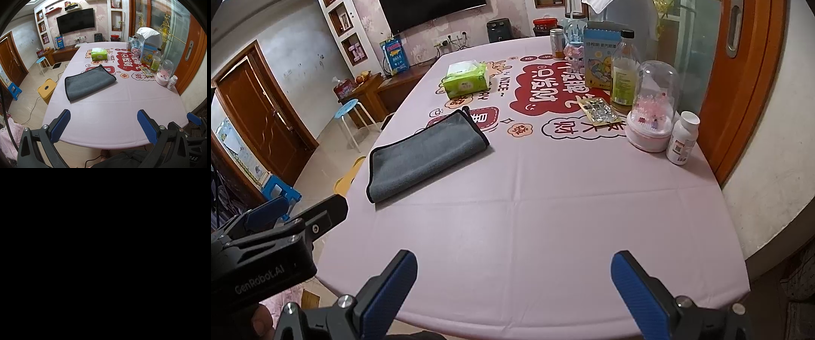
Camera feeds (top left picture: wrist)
So how far away from us is the desk at (116, 110) in this picture, in mm? No need to be exact. Number only. Answer: 365
So how far away from us is the spot at (154, 37) in this picture, in mm? No need to be exact. Number only. Answer: 512
So how far away from us is the spot at (166, 67) in this picture, in mm? No need to be exact. Number only. Answer: 381
So how far away from us is the spot at (104, 46) in this picture, in mm? No need to be exact. Number only. Answer: 892
